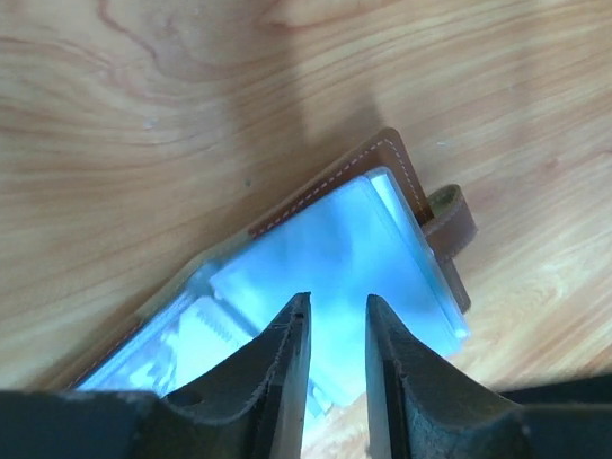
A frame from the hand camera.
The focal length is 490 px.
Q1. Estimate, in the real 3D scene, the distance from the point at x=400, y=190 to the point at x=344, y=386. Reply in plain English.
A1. The Euclidean distance from the point at x=400, y=190 to the point at x=344, y=386 measures 8.4cm.

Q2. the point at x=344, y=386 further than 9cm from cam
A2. Yes

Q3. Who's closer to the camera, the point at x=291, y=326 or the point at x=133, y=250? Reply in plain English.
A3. Checking the point at x=291, y=326 against the point at x=133, y=250, the one with less depth is the point at x=291, y=326.

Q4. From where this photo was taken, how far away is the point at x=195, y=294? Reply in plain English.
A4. The distance between the lens and the point at x=195, y=294 is 15.4cm.

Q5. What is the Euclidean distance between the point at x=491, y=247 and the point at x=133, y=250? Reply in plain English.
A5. The distance of the point at x=491, y=247 from the point at x=133, y=250 is about 16.9cm.

